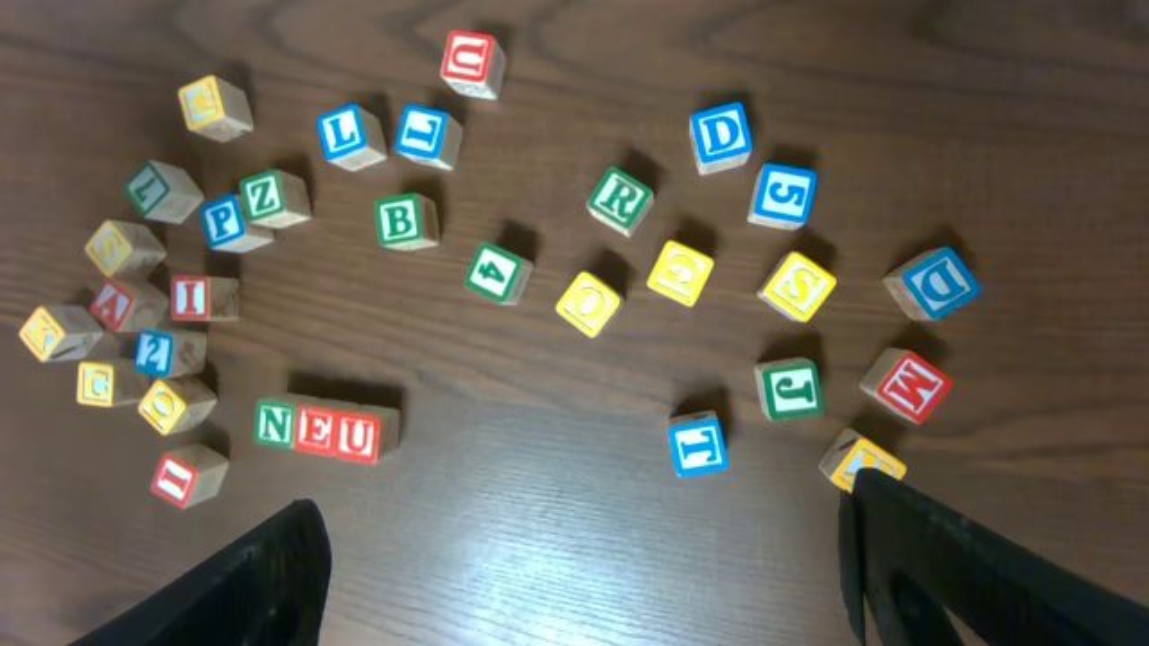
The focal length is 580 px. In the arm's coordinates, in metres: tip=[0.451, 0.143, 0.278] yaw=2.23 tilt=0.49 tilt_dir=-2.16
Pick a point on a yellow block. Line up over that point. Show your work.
Yellow block: at (679, 275)
Going straight down, the gripper lands at: (646, 391)
Gap right in the picture ≈ 0.021 m
Gap up in the picture ≈ 0.071 m
Picture right, in the arm's axes = (cos(yaw), sin(yaw)) = (cos(2.23), sin(2.23)) = (-0.612, 0.790)
Picture up, in the arm's axes = (-sin(yaw), cos(yaw)) = (-0.790, -0.612)
Move = gap right × picture right + gap up × picture up = 0.021 × (-0.612, 0.790) + 0.071 × (-0.790, -0.612) = (-0.069, -0.027) m
Goal = tip + move = (0.451, 0.143) + (-0.069, -0.027) = (0.382, 0.116) m
Distance to move = √((-0.069)² + (-0.027)²) = 0.074 m
Lined up before the move (within 0.02 m)? 0.074 ≥ 0.02, so no
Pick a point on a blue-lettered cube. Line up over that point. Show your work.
Blue-lettered cube: at (428, 140)
Going straight down, the gripper lands at: (646, 391)
Gap right in the picture ≈ -0.134 m
Gap up in the picture ≈ 0.158 m
Picture right, in the arm's axes = (cos(yaw), sin(yaw)) = (cos(2.23), sin(2.23)) = (-0.612, 0.790)
Picture up, in the arm's axes = (-sin(yaw), cos(yaw)) = (-0.790, -0.612)
Move = gap right × picture right + gap up × picture up = -0.134 × (-0.612, 0.790) + 0.158 × (-0.790, -0.612) = (-0.043, -0.203) m
Goal = tip + move = (0.451, 0.143) + (-0.043, -0.203) = (0.408, -0.060) m
Distance to move = √((-0.043)² + (-0.203)²) = 0.208 m
Lined up before the move (within 0.02 m)? 0.208 ≥ 0.02, so no
